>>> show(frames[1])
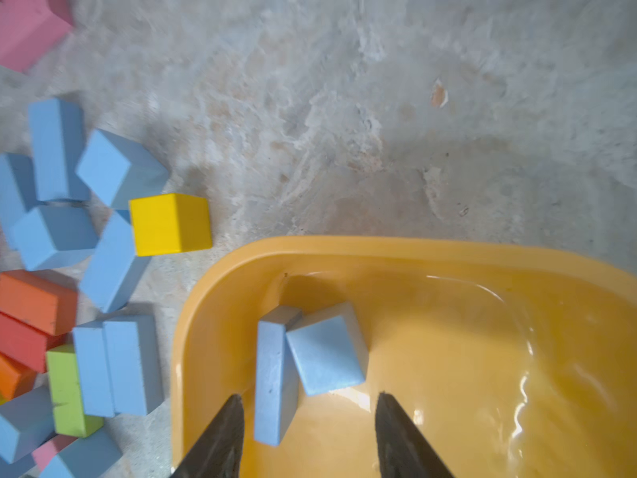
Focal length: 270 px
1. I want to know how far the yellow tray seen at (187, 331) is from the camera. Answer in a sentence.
The camera's distance to the yellow tray seen at (187, 331) comes out to 10.1cm.
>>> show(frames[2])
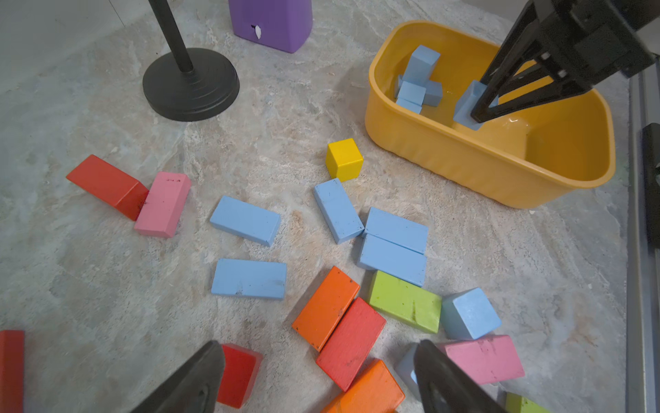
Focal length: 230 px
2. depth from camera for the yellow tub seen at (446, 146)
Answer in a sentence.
The scene depth at the yellow tub seen at (446, 146) is 22.1cm.
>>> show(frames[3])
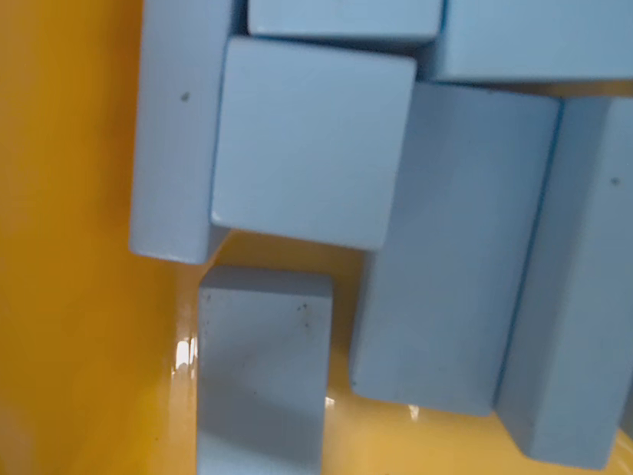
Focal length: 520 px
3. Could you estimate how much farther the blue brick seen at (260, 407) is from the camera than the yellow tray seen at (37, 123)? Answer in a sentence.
The depth of the blue brick seen at (260, 407) minus the depth of the yellow tray seen at (37, 123) comes out to 4.1cm.
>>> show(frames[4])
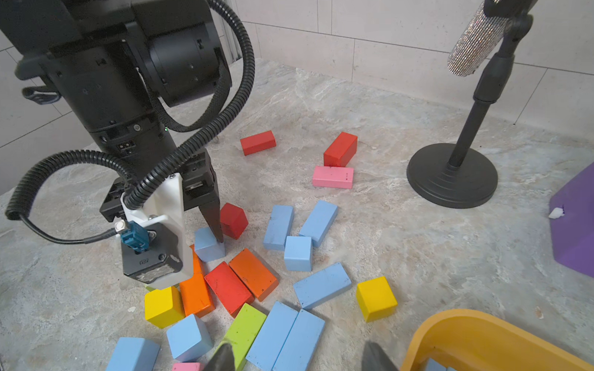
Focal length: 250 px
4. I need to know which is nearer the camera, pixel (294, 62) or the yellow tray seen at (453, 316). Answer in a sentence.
Of the two, pixel (294, 62) and the yellow tray seen at (453, 316), the one nearest the camera is the yellow tray seen at (453, 316).
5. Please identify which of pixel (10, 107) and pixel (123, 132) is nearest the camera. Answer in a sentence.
In the depth comparison of pixel (10, 107) and pixel (123, 132), the closer one is pixel (123, 132).
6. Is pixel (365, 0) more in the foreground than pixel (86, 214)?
no
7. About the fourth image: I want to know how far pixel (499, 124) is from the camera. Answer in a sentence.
Measured from the camera, pixel (499, 124) is 44.2cm away.
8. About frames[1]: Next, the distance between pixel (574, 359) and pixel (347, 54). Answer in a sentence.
The straight-line distance between pixel (574, 359) and pixel (347, 54) is 16.3cm.
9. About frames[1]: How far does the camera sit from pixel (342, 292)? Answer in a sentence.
Along the camera's viewing axis, pixel (342, 292) is 14.8cm out.
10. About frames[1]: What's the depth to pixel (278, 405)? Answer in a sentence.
The camera's distance to pixel (278, 405) comes out to 12.9cm.
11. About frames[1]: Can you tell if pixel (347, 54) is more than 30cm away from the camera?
no
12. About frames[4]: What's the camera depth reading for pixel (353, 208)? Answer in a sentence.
From the look of it, pixel (353, 208) is 35.7cm from the camera.
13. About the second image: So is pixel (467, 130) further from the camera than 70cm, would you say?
no
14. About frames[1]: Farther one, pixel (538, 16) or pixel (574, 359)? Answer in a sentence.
Out of pixel (538, 16) and pixel (574, 359), the one further from the camera is pixel (538, 16).
